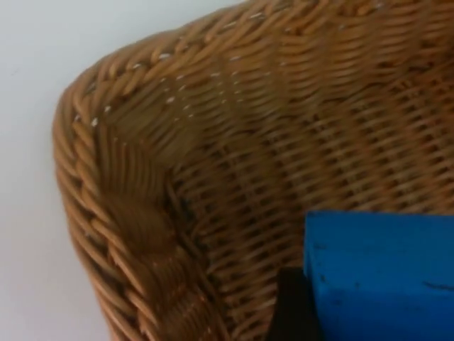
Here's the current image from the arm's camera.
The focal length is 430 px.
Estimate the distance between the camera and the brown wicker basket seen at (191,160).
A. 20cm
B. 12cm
A. 20cm
